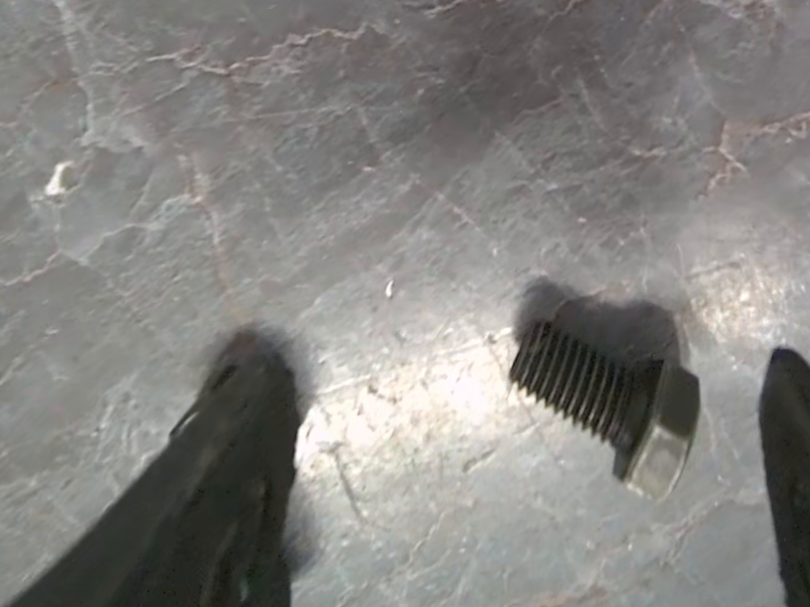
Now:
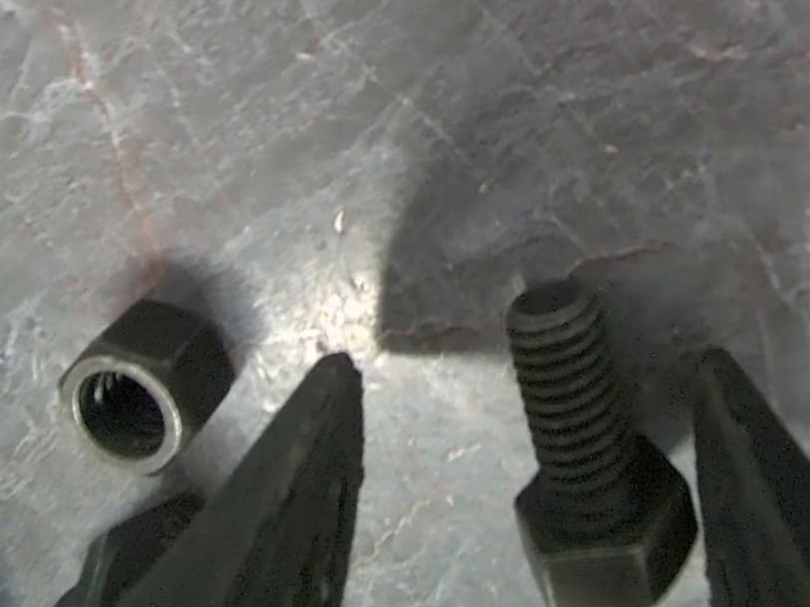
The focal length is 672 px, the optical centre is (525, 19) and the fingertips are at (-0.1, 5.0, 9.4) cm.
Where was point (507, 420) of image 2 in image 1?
[515, 430]
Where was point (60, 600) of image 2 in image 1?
out of view
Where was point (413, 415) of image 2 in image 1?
[442, 436]
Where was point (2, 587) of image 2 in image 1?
out of view
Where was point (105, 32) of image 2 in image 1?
[215, 158]
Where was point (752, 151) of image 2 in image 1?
[673, 216]
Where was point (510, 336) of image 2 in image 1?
[520, 361]
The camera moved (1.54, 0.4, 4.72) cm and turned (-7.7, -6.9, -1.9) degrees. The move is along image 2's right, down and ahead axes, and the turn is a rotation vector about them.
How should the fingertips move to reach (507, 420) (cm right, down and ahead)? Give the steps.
Same point in image 1: (515, 430)
Lens distortion: small, but non-square pixels can throw off triangulation
Depth ≈ 10.4 cm
Right of the camera ≈ -0.3 cm
Down from the camera ≈ 5.8 cm
From the fingertips = (right, down, depth) - fingertips = (-0.3, 5.8, 10.4) - (-0.1, 5.0, 9.4) = (-0.2, 0.8, 1.0) cm
Would the fingertips close on that exact spot? maybe
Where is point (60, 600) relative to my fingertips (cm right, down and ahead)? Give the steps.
Same point in image 1: out of view, so can't triangulate
Depth ≈ 11.9 cm
Right of the camera ≈ -8.3 cm
Down from the camera ≈ 9.7 cm
From the fingertips = (right, down, depth) - fingertips = (-8.3, 9.7, 11.9) - (-0.1, 5.0, 9.4) = (-8.2, 4.7, 2.5) cm
Would the fingertips close on that exact spot? no
